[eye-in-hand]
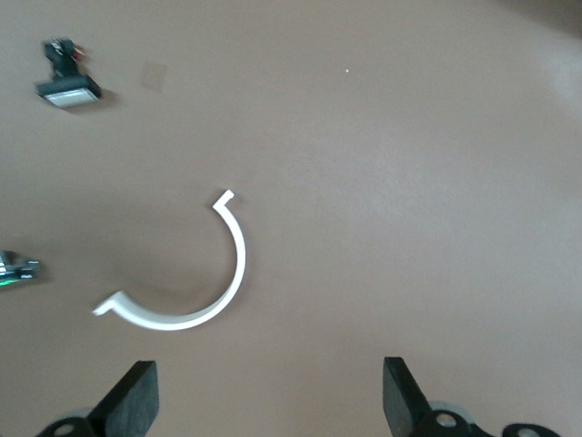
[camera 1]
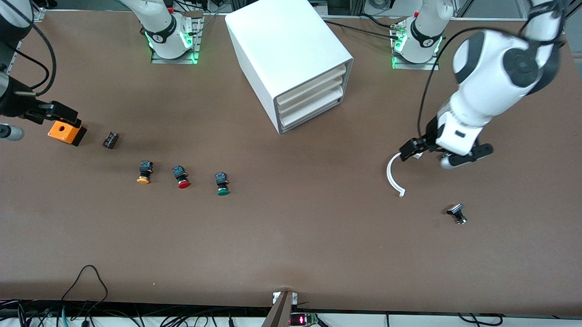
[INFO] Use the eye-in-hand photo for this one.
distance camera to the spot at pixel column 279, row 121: 17.1 inches
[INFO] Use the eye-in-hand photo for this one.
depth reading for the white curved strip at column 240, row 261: 16.9 inches
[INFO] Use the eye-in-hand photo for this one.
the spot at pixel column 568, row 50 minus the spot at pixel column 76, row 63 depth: 2.8 inches
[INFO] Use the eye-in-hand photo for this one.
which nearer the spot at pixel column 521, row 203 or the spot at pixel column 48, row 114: The spot at pixel column 48, row 114
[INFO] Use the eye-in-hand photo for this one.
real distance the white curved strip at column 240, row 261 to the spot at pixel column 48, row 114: 10.0 inches
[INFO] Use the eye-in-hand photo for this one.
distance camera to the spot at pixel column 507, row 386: 19.9 inches
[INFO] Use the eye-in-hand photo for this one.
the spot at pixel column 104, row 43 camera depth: 15.9 inches
